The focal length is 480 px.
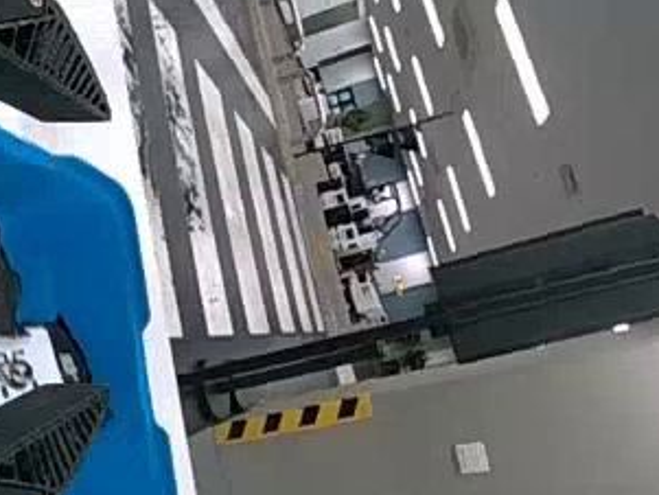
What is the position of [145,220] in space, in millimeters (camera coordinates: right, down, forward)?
(-229, -34, 572)

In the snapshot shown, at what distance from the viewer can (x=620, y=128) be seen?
3.311 m

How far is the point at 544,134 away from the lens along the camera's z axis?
14.817 feet

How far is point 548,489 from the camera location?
2087mm

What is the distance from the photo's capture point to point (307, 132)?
768.0 cm

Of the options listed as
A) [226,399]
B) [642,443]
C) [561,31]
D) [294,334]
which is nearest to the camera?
[642,443]

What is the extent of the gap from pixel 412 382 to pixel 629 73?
91.84 inches

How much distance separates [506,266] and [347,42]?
7.215m

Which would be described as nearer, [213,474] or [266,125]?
[213,474]

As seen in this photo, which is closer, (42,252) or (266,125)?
(42,252)

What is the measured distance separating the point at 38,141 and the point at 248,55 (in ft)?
20.367

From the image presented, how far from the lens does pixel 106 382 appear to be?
34.7 cm

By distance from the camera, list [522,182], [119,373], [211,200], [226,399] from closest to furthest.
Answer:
[119,373] → [226,399] → [211,200] → [522,182]

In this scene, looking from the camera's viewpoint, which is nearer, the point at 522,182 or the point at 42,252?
the point at 42,252

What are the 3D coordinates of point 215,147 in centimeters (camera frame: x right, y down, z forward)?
(-86.5, -75.4, 353.2)

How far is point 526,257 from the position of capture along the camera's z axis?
1.625m

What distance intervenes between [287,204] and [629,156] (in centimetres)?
375.8

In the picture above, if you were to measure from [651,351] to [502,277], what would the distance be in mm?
995

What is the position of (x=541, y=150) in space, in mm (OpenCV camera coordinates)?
(1982, -919, 4678)

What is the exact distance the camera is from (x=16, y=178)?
30.7 cm

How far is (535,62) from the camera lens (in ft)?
14.027

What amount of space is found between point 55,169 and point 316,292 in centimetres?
633.8

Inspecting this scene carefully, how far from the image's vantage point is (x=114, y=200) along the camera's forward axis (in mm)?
380
